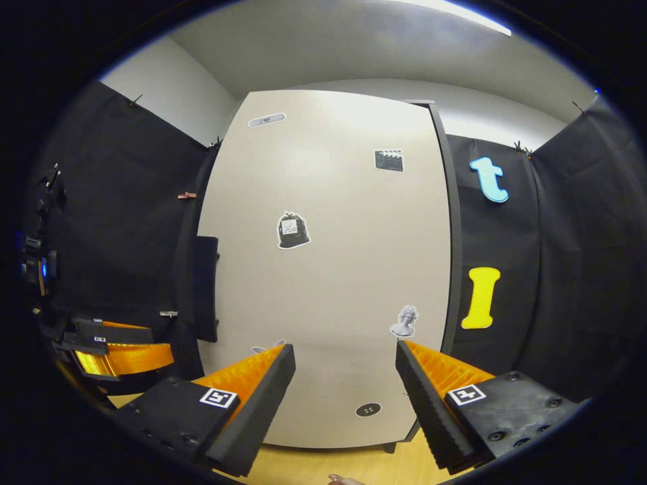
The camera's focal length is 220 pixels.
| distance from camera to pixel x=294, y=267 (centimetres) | 29 |
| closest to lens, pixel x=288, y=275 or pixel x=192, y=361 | pixel x=288, y=275 |
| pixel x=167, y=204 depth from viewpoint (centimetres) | 94 |
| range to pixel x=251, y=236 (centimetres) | 30 |
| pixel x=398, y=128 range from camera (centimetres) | 31 |
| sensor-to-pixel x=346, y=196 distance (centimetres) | 30 |
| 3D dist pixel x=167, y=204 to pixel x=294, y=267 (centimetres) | 108 |
